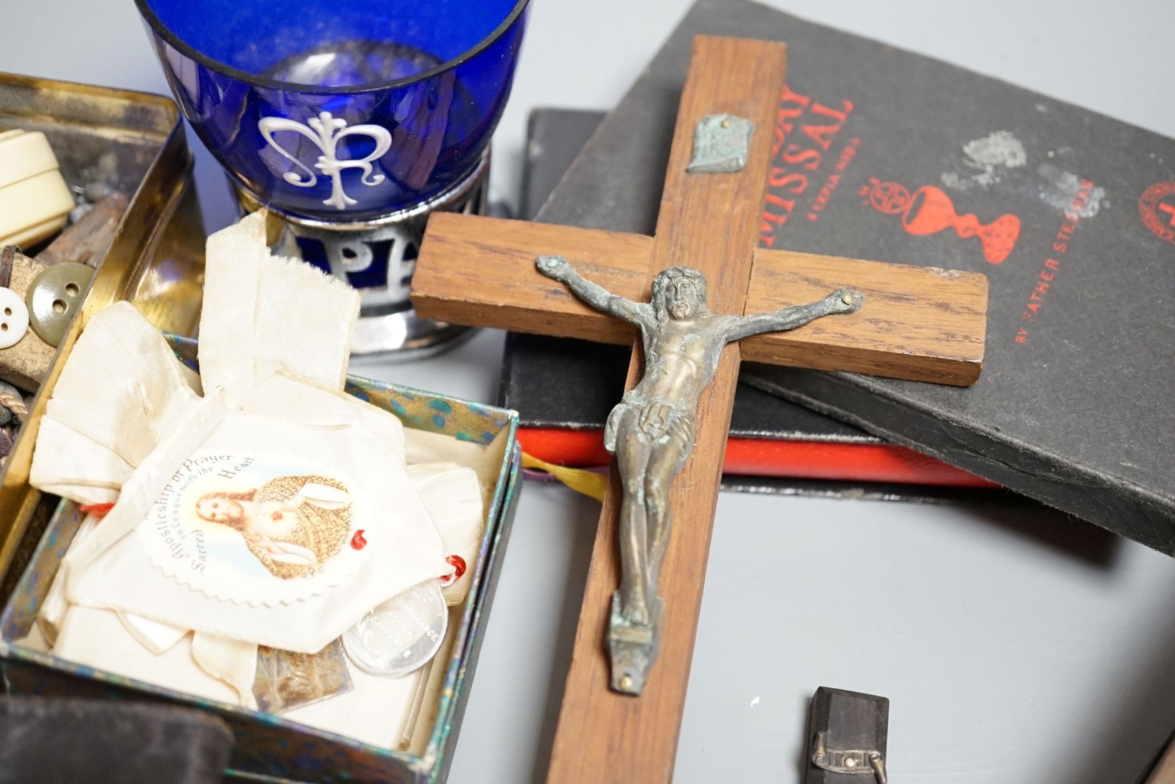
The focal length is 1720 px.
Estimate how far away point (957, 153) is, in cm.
38.3
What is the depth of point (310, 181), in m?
0.334
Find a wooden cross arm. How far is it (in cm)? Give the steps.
Position in the image: (778, 279)
Edges: (416, 265), (985, 331)
Size in pixels = √((985 - 416)² + (331 - 265)²) = 573 px
Actual size ≈ 11.3 cm
Depth = focal length × actual size / size in pixels = 1720 × 11.3 / 573 = 33.9 cm
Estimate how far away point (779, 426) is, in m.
0.354
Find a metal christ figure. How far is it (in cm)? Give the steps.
Position in the image: (663, 429)
Edges: (613, 686), (695, 271)
Size in pixels = √((695 - 613)² + (686 - 271)²) = 423 px
Actual size ≈ 7.7 cm
Depth = focal length × actual size / size in pixels = 1720 × 7.7 / 423 = 31.3 cm
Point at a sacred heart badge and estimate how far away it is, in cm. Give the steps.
Position in the image: (255, 528)
Edges: (140, 525), (370, 532)
Size in pixels = √((370 - 140)² + (532 - 525)²) = 230 px
Actual size ≈ 4.1 cm
Depth = focal length × actual size / size in pixels = 1720 × 4.1 / 230 = 30.7 cm
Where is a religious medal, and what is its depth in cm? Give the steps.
Position in the image: (400, 632)
Edges: (355, 664), (444, 601)
Size in pixels = √((444 - 355)² + (664 - 601)²) = 109 px
Actual size ≈ 2.0 cm
Depth = focal length × actual size / size in pixels = 1720 × 2.0 / 109 = 31.6 cm
